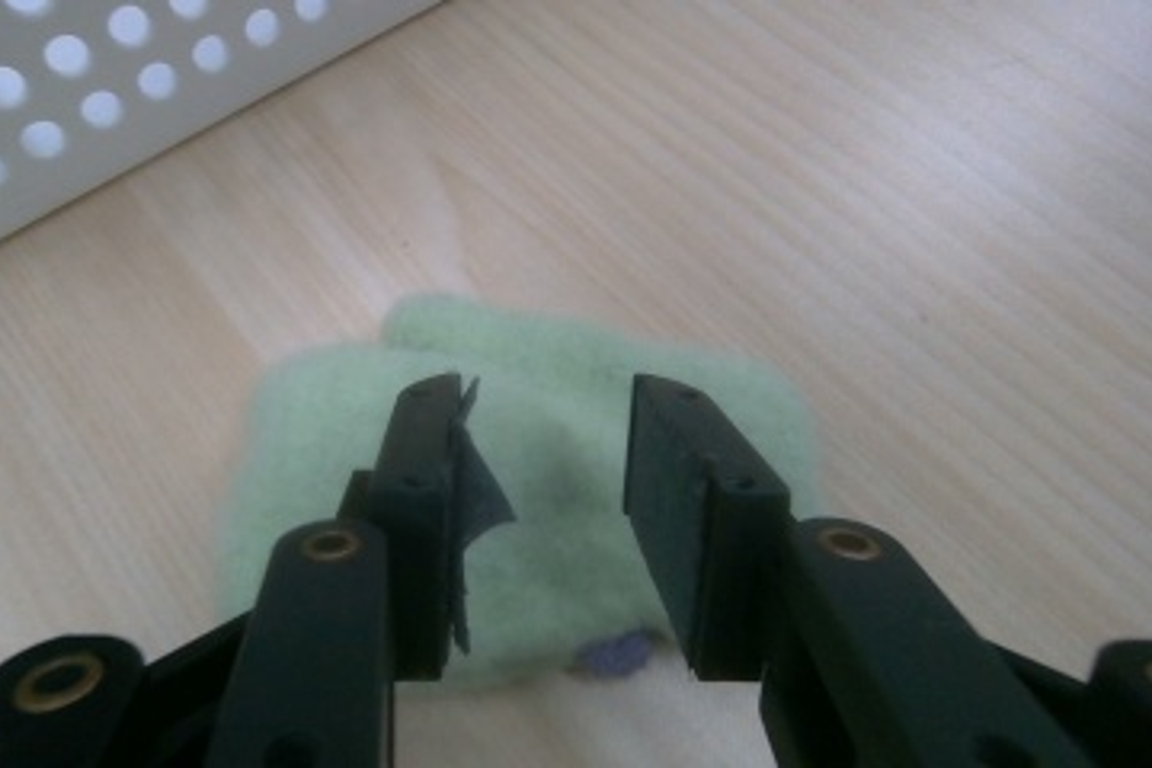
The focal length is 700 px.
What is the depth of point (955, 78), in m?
0.204
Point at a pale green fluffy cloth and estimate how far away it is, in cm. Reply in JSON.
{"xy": [561, 584], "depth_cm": 14.0}
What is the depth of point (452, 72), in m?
0.204
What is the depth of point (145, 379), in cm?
16.3
